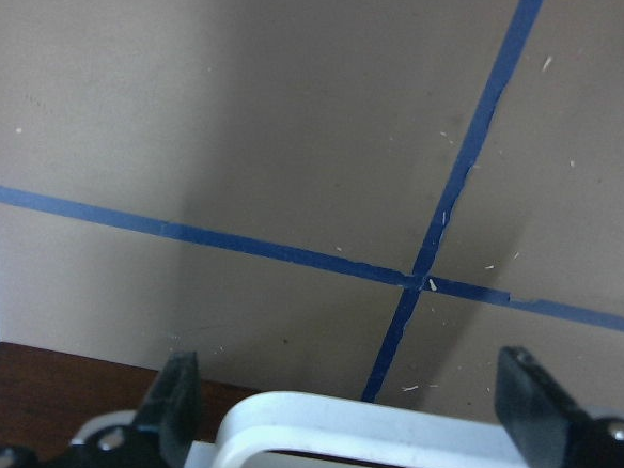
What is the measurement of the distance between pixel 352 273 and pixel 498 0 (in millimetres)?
149

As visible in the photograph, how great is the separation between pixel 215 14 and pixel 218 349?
0.620 feet

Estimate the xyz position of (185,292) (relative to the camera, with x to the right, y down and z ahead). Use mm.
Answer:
(-72, 33, 286)

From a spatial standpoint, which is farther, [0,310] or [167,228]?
[0,310]

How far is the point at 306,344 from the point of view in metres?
0.301

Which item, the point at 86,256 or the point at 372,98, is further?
the point at 86,256

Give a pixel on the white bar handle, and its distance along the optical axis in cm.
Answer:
(389, 432), 13.0 cm

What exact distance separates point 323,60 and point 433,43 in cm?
4.9

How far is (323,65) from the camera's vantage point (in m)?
0.226

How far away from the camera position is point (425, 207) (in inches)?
10.12

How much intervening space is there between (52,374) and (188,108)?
17.9 centimetres

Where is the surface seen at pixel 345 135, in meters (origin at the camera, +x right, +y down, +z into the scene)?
(0.016, -0.048, 0.240)

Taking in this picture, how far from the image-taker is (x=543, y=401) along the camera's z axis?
0.112 meters

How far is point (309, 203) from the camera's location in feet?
0.845

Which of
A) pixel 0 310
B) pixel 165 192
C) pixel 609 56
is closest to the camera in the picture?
pixel 609 56

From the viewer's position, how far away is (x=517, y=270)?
273 millimetres

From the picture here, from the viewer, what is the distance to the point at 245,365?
0.311 m

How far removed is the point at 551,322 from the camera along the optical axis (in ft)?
0.949
